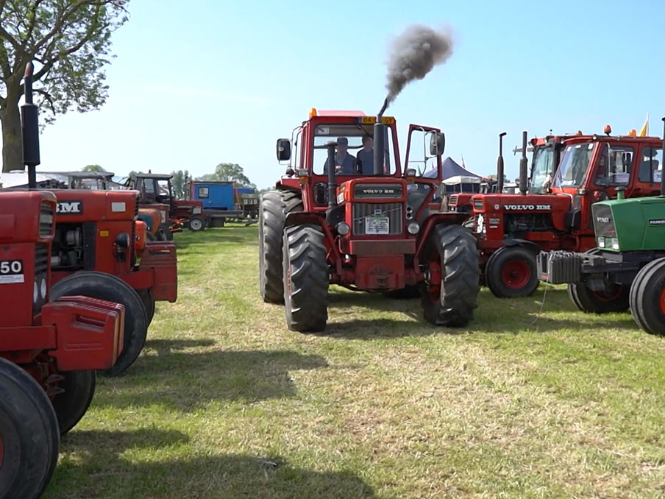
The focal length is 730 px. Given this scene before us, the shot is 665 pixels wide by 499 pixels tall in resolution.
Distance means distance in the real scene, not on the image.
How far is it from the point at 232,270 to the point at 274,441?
9344mm

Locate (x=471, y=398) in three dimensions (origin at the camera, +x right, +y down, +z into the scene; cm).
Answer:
(93, 100, 487)

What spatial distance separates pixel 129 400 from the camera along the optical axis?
4.91 metres

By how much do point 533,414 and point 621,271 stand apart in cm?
334

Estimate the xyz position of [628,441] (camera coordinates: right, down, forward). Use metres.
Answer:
(1.63, 1.06, 4.01)

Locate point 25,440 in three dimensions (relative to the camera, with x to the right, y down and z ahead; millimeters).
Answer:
(-1266, 787, 2996)

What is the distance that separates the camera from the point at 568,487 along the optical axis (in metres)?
3.43

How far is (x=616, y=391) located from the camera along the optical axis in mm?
4931

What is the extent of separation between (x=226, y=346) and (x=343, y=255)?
174 centimetres

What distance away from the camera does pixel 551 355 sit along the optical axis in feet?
19.7

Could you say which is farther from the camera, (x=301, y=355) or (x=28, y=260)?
(x=301, y=355)

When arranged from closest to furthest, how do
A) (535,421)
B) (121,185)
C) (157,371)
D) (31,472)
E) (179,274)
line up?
(31,472) < (535,421) < (157,371) < (179,274) < (121,185)

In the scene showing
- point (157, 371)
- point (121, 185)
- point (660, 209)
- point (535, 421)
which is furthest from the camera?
point (121, 185)

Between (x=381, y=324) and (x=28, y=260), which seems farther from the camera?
(x=381, y=324)

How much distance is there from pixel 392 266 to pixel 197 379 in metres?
2.63

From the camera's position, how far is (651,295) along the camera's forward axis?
22.2 feet

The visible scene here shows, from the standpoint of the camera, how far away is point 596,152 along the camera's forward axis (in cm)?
990

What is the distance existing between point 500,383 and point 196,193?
3122cm

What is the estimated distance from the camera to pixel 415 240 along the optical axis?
7461mm

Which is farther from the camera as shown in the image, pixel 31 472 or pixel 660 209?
pixel 660 209

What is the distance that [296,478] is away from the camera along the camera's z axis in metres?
3.58

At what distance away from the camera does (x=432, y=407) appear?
4.69 meters

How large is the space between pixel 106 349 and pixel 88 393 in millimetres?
661
